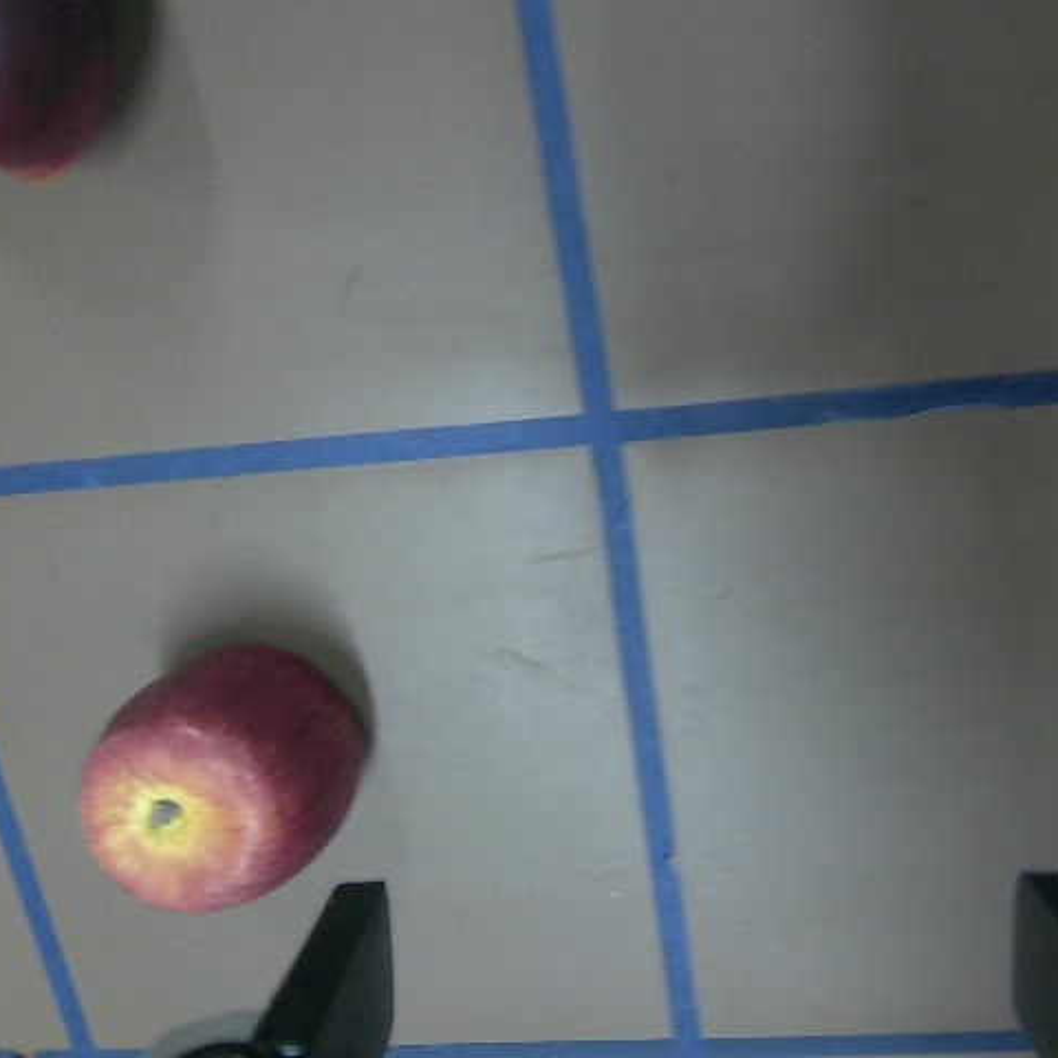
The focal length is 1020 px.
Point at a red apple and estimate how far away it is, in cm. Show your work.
Pixel: (221, 774)
Opposite edges: (136, 694), (305, 864)
Size in the image = √((305 − 136)² + (864 − 694)²) = 240 px
Real size ≈ 7.2 cm
Depth = focal length × real size / size in the image = 1020 × 7.2 / 240 = 30.6 cm
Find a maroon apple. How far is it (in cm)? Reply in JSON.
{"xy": [16, 80], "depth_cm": 24.6}
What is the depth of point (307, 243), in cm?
30.4
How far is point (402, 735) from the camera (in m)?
0.351
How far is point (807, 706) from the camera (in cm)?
33.5
